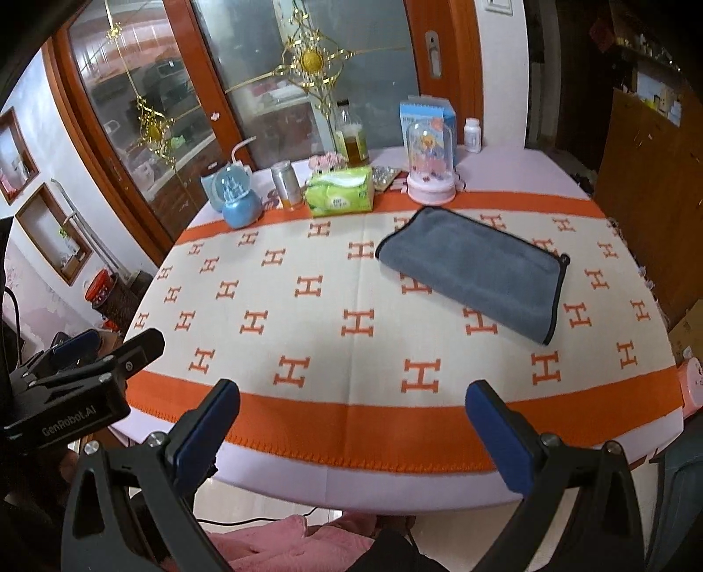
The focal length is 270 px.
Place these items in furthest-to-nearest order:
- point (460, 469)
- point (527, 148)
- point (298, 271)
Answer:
point (527, 148) → point (298, 271) → point (460, 469)

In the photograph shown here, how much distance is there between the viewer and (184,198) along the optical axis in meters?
1.01

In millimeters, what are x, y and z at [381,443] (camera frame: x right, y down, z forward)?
(34, 163, 281)

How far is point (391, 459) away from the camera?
10.52 inches

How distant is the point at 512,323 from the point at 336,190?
0.41m

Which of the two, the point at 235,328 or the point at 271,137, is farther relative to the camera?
the point at 271,137

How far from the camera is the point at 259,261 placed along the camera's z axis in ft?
1.69

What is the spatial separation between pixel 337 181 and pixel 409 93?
457 millimetres

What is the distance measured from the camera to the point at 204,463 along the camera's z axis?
76mm

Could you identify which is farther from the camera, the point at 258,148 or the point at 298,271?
the point at 258,148

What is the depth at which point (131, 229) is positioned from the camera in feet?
3.42

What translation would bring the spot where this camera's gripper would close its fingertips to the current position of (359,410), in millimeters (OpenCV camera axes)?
(8, 96, 182)

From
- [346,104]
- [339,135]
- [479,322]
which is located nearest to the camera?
[479,322]

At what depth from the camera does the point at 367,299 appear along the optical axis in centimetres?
40.8

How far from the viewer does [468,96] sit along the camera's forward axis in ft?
1.86

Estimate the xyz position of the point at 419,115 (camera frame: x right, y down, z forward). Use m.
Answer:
(0.159, -0.443, 0.511)

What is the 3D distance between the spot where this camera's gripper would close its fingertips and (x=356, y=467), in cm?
20.8

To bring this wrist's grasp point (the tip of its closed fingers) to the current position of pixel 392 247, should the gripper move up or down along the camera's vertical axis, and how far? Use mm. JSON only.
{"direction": "up", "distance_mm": 124}

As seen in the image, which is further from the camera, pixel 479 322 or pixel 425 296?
pixel 425 296

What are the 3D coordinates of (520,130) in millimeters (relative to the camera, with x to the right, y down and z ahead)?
(550, -561, 615)

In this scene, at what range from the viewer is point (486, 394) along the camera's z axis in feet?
0.32

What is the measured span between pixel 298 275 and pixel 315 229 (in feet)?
0.42

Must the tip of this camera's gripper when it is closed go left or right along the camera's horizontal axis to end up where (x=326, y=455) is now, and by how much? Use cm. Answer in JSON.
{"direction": "left", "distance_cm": 3.2}

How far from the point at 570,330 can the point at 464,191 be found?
0.38 m

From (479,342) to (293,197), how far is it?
498 millimetres

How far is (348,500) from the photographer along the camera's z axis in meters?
0.25

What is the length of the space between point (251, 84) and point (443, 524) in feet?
5.40
